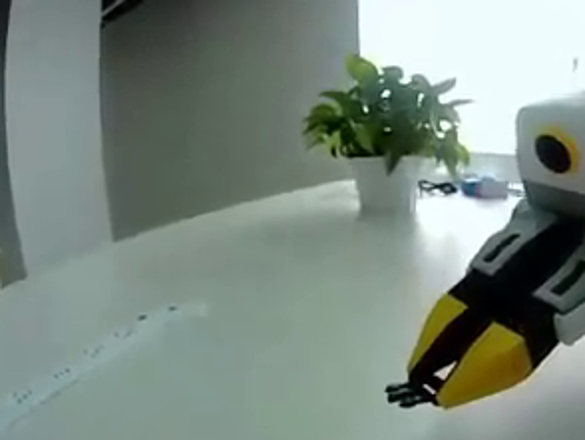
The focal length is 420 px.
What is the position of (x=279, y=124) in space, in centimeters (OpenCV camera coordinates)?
(-9.7, -61.6, 267.4)

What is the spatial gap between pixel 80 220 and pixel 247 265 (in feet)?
7.342

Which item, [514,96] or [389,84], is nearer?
[389,84]

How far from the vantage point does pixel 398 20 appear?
227.9 centimetres

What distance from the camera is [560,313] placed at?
159 millimetres

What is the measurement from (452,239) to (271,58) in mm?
2304

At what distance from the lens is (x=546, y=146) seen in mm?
186

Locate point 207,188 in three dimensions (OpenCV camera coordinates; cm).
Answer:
(-61.1, -24.7, 303.2)

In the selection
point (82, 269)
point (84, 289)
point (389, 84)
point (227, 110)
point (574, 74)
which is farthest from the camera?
point (227, 110)

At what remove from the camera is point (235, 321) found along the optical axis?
1.283 feet

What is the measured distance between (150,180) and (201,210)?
1.930 ft

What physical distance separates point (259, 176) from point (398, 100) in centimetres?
197.9

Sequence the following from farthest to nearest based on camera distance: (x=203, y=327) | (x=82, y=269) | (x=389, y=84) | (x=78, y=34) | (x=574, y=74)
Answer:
(x=78, y=34) → (x=574, y=74) → (x=389, y=84) → (x=82, y=269) → (x=203, y=327)

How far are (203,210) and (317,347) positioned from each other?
9.360 ft

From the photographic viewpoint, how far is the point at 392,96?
884 millimetres

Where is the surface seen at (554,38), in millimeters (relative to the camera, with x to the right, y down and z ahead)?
(1303, -1090, 1835)

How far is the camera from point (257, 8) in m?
2.608

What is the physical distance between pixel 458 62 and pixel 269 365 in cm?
229.6

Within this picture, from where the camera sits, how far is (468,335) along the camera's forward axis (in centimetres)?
20.0

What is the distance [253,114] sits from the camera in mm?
2745

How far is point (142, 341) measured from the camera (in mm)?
371

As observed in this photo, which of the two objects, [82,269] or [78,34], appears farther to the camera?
[78,34]

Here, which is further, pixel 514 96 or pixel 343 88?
pixel 343 88
